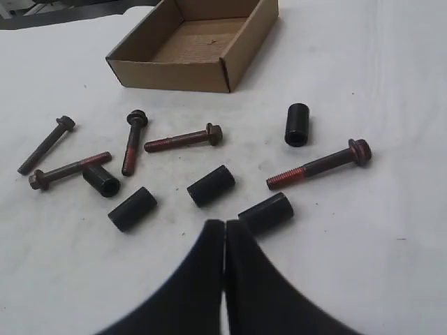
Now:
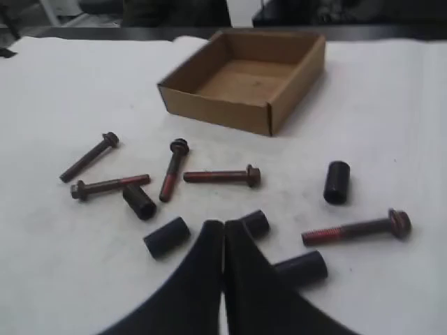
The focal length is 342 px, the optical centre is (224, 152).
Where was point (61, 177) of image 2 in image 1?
[19, 170]
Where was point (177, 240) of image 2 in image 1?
[144, 211]
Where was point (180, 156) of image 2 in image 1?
[139, 128]
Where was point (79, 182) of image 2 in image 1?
[37, 171]
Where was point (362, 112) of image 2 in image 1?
[318, 51]
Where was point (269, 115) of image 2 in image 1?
[224, 71]
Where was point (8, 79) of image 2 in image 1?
out of view
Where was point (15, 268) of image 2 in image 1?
out of view
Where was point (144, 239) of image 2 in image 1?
[110, 215]
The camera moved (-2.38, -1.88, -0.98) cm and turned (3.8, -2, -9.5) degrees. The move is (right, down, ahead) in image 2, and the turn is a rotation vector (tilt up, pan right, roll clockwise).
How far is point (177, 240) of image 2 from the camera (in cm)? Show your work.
Match in image 1: (144, 211)
Lens distortion: small
Without the rotation = (144, 211) rotated by (-3.8, 2, 9.5) degrees = (145, 221)
Parallax in x = 145 − 177 = -32 px
Pixels from centre = 145 − 224 = -79 px
Depth = (focal length × move right − pixels from centre × move ahead) ÷ parallax = (342 × (-2.38) − (-79) × (-0.98)) ÷ (-32) = (-813.96 − 77.42) ÷ (-32) = -891.38 ÷ (-32) = 27.9 cm
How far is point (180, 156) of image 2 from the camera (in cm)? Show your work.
Match in image 1: (139, 128)
Lens distortion: small
Without the rotation = (139, 128) rotated by (-3.8, 2, 9.5) degrees = (155, 138)
Parallax in x = 155 − 180 = -25 px
Pixels from centre = 155 − 224 = -69 px
Depth = (focal length × move right − pixels from centre × move ahead) ÷ parallax = (342 × (-2.38) − (-69) × (-0.98)) ÷ (-25) = (-813.96 − 67.62) ÷ (-25) = -881.58 ÷ (-25) = 35.3 cm
